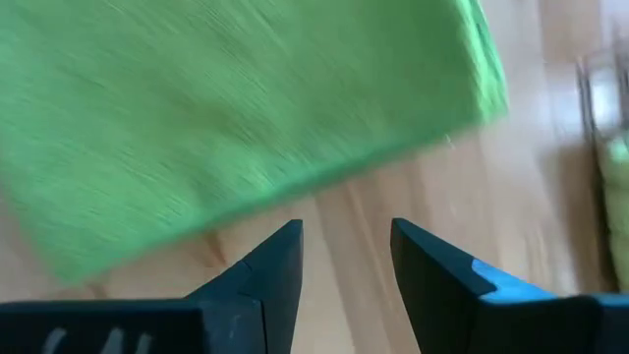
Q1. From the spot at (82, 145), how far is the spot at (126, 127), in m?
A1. 0.017 meters.

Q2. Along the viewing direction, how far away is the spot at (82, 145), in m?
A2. 0.122 meters.

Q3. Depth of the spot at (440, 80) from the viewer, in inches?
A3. 5.9 inches.

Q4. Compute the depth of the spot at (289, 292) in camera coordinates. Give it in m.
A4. 0.079 meters.

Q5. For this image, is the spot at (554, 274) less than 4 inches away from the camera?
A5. No.

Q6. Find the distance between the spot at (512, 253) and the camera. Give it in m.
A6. 0.169 meters.

